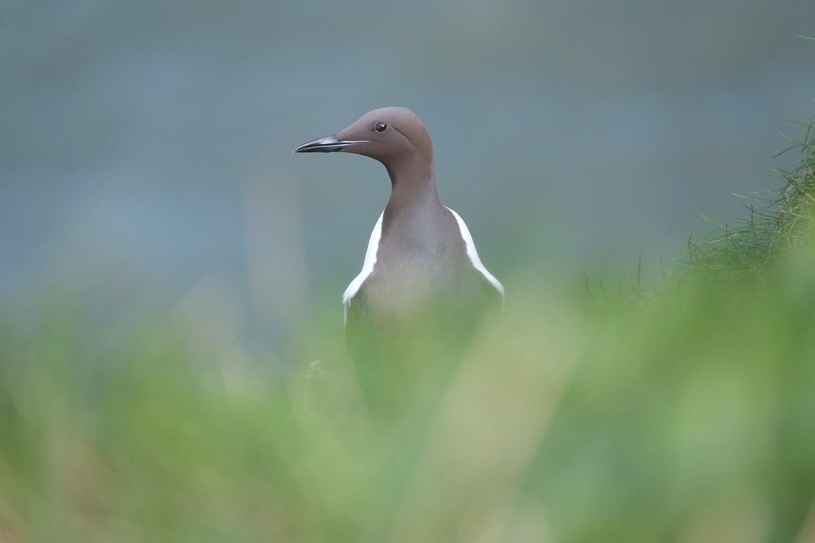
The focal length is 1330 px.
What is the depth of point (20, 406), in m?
0.48
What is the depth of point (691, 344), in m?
0.47
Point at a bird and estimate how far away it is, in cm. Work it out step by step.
Position in the image: (409, 249)
Edge pixels: (384, 109), (426, 354)
Size in pixels = sqrt((426 - 384)^2 + (354 - 109)^2) = 249 px
Real size: about 20.0 cm
Distance = focal length * real size / size in pixels = 1330 * 20.0 / 249 = 106.8 cm
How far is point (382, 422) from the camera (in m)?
0.48
